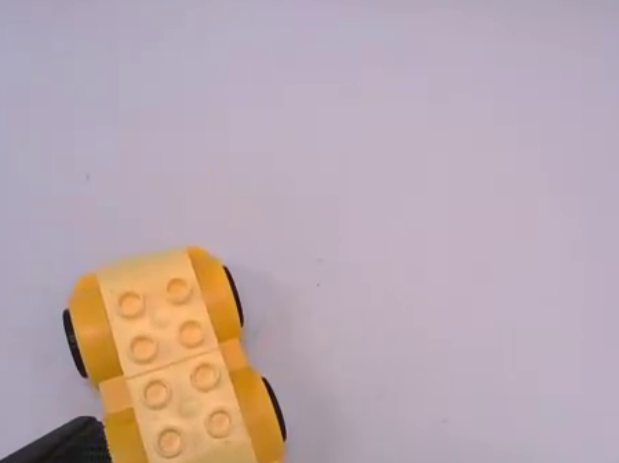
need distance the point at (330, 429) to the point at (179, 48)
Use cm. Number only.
20.4
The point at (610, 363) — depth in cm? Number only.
25.7
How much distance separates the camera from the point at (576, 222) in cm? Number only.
29.1
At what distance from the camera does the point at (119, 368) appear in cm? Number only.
19.2
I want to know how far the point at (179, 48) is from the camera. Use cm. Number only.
29.0
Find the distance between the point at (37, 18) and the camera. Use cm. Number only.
28.2
